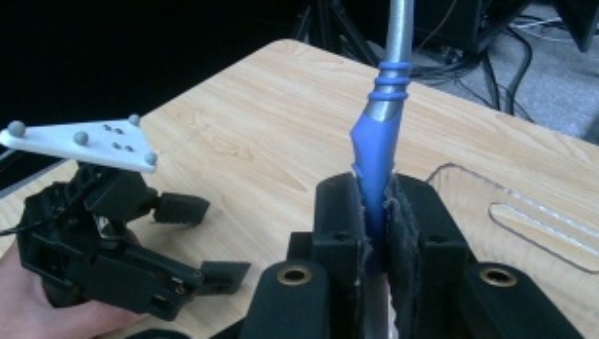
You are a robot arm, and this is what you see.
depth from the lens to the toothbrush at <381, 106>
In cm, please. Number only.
9.8
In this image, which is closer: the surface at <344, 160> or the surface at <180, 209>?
surface at <180, 209>
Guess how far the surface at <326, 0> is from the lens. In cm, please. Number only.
145.3
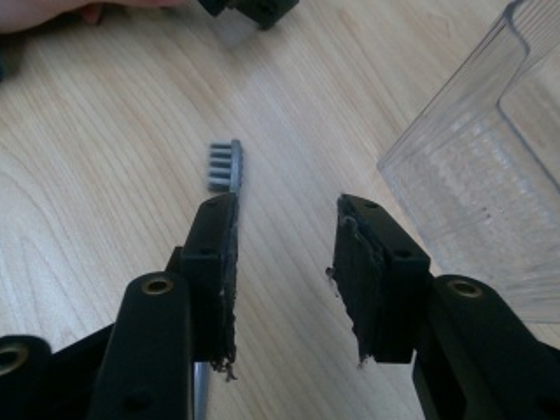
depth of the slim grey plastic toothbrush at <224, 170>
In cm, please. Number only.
19.0
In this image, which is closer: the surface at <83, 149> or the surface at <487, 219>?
surface at <487, 219>
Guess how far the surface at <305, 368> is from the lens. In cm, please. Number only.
17.9
